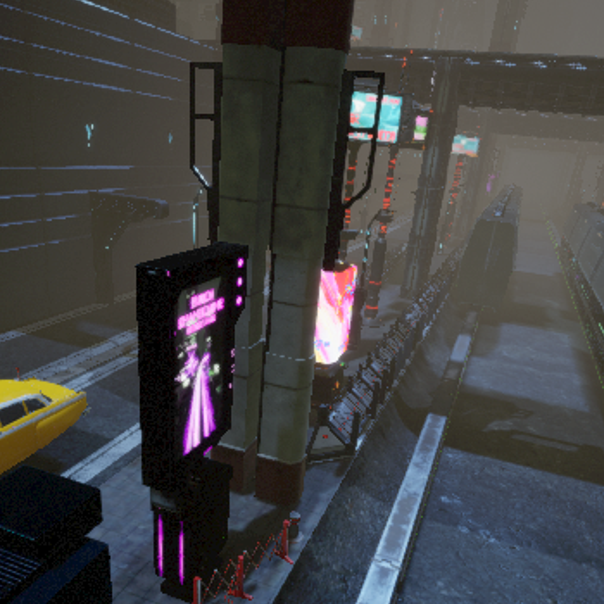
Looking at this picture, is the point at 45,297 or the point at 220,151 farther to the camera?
the point at 45,297

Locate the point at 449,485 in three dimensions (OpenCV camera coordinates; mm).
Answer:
(4301, 5417, 15461)

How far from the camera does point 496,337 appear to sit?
1181 inches

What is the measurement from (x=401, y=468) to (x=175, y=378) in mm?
10239

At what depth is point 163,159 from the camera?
29747mm

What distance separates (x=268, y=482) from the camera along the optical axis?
39.3ft

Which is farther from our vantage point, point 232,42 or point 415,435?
point 415,435

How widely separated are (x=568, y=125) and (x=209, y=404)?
5463 cm

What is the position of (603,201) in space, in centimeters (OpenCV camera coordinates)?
(3571, -1137, 6785)

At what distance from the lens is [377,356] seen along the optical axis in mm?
20090

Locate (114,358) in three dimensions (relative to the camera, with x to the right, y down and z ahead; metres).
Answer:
(-6.75, 2.14, 19.81)

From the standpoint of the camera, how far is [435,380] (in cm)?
2293

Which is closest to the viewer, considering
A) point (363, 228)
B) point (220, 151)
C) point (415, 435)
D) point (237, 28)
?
point (237, 28)

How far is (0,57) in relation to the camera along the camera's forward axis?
1996 centimetres

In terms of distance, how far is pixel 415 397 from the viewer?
20520 millimetres

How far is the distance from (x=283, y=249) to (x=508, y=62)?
2166cm

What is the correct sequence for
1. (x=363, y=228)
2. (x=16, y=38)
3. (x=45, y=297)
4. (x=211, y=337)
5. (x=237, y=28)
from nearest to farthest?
(x=211, y=337)
(x=237, y=28)
(x=16, y=38)
(x=45, y=297)
(x=363, y=228)

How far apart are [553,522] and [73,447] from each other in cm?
1284

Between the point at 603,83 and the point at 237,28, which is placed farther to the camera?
the point at 603,83

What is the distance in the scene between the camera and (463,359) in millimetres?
23897

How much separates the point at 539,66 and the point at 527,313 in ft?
48.6

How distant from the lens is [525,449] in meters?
18.0

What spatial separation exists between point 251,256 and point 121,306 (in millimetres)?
16515
